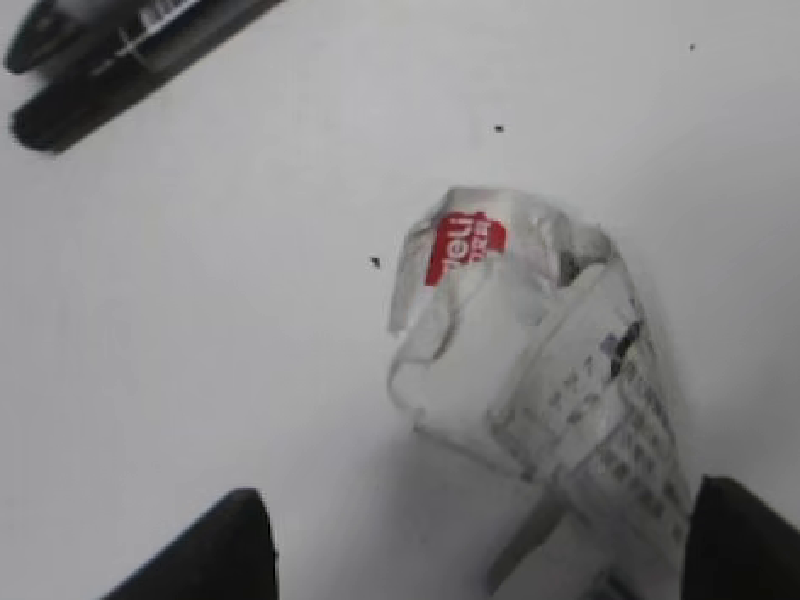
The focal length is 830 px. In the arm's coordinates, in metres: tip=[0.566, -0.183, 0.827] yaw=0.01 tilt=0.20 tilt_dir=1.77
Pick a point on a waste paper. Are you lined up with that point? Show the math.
Waste paper: at (539, 393)
Spot straight below the gripper: (486, 450)
Gap right in the picture ~ 0.010 m
Gap up in the picture ~ 0.013 m
Picture right, in the arm's axes = (cos(yaw), sin(yaw)) = (cos(0.01), sin(0.01)) = (1.000, 0.010)
Picture up, in the arm's axes = (-sin(yaw), cos(yaw)) = (-0.010, 1.000)
Move = gap right * picture right + gap up * picture up = 0.010 * (1.000, 0.010) + 0.013 * (-0.010, 1.000) = (0.010, 0.013) m
Goal = tip + move = (0.566, -0.183) + (0.010, 0.013) = (0.576, -0.170) m
Length of the move = sqrt(0.010**2 + 0.013**2) = 0.016 m
Lined up (within 0.02 m)? 0.016 < 0.02, so yes
